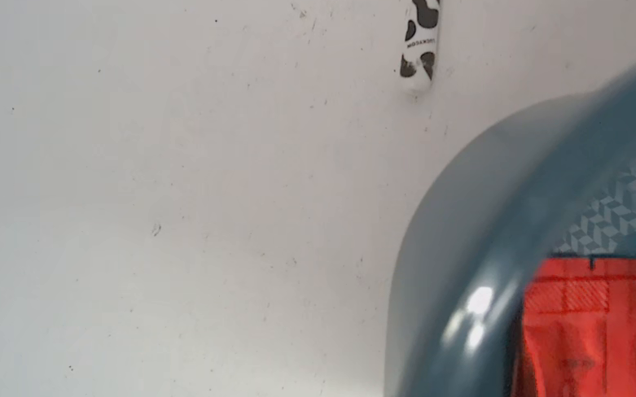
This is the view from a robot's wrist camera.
**Tell me how far into the scene the spot at pixel (115, 164) sits, measured from the camera.
A) 17.6 cm B) 29.5 cm**
B)

**What is the true 3D distance from the spot at pixel (115, 164) to the spot at pixel (515, 50)?
A) 43.4 cm B) 21.6 cm**
B)

**What's the range from the camera to the spot at pixel (35, 174)?
A) 30.2 cm B) 14.1 cm C) 64.9 cm**
A)

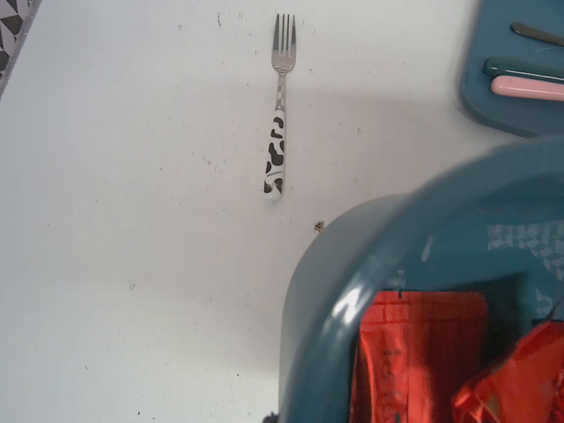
**Tell me how far into the scene the spot at pixel (246, 322) sits, measured from the camera.
A) 57.4 cm B) 26.9 cm**
B)

**What is the true 3D distance from the spot at pixel (161, 53) to the spot at pixel (307, 66)?
A) 16.1 cm B) 10.2 cm C) 6.5 cm D) 4.1 cm**
A)

**What's the range from the camera to the spot at pixel (307, 66)?
A) 35.2 cm B) 19.3 cm**
A)

